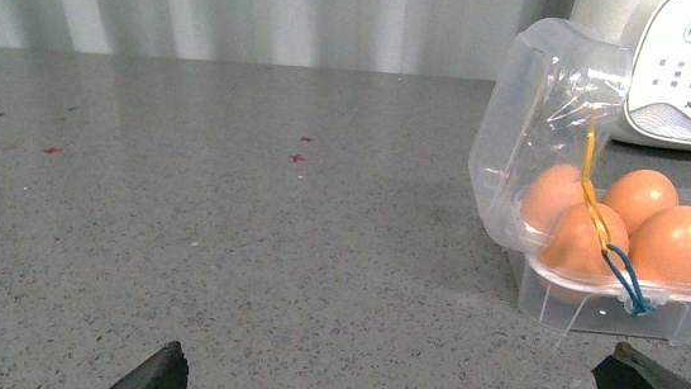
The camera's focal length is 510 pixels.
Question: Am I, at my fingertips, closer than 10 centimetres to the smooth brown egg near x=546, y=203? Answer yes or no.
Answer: no

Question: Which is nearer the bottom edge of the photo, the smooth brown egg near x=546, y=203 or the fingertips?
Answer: the fingertips

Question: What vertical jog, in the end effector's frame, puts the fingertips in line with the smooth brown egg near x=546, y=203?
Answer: down: 3.6 centimetres

